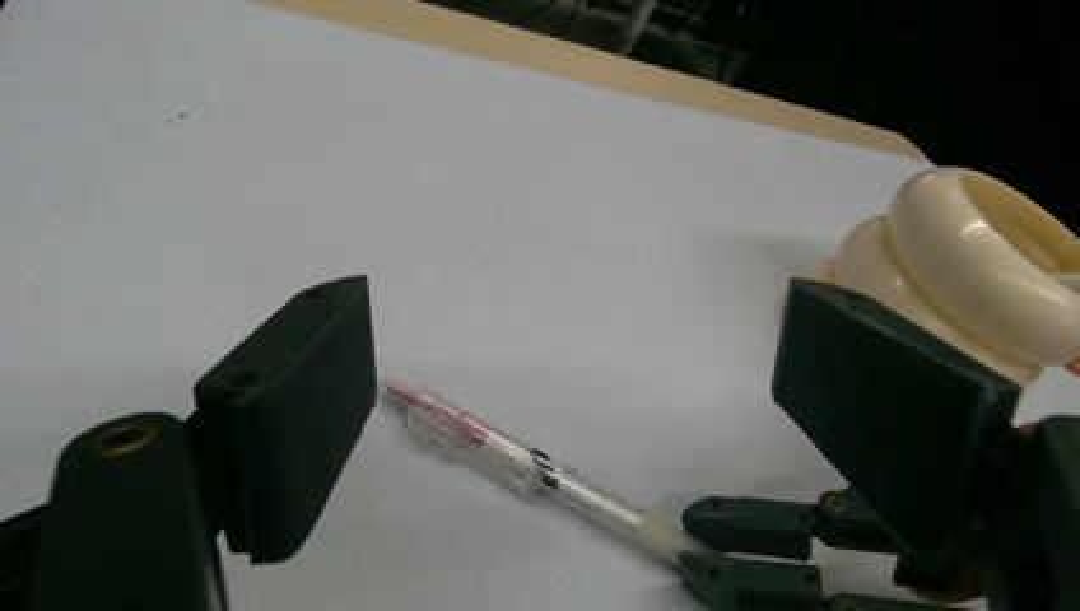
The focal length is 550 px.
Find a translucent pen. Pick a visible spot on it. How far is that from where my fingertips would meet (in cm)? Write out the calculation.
Where the fingertips would meet: pixel (589, 337), depth: about 11.2 cm
Translucent pen: pixel (447, 428), depth: about 17.8 cm
Ahead = object depth - fingertip depth = 17.8 - 11.2 = 6.6 cm
Right of the fingertips: about -4.0 cm
Down from the fingertips: about 3.4 cm
Total distance = sqrt(ahead^2 + right^2 + down^2) = sqrt(6.6^2 + (-4.0)^2 + 3.4^2) = 8.4 cm
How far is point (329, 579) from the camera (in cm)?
14.4
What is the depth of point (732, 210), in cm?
34.9
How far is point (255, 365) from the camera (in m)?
0.071
